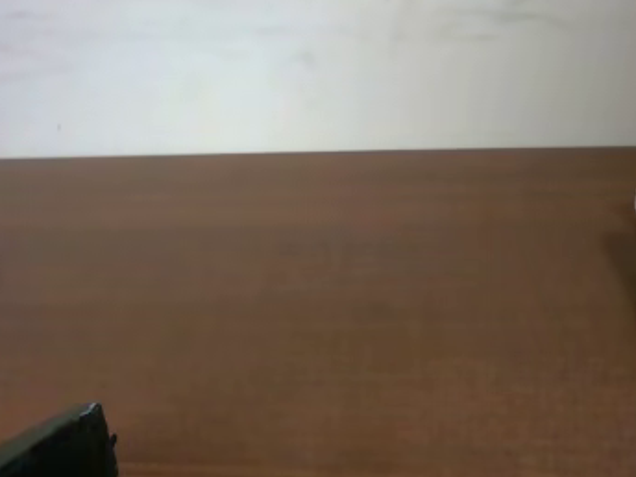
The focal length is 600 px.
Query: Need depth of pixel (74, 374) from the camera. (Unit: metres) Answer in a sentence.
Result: From the lens, pixel (74, 374) is about 0.378 m away.
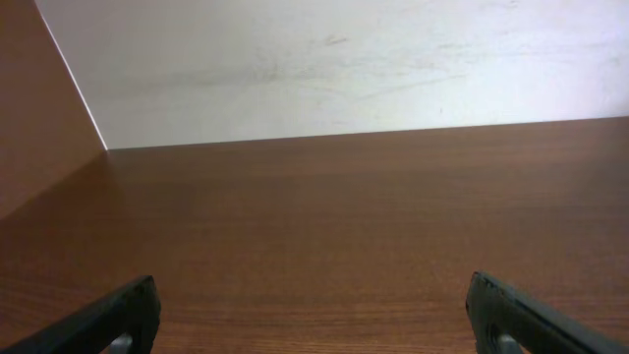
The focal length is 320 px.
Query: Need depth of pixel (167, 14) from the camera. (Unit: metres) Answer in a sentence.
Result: From the lens, pixel (167, 14) is about 0.563 m away.
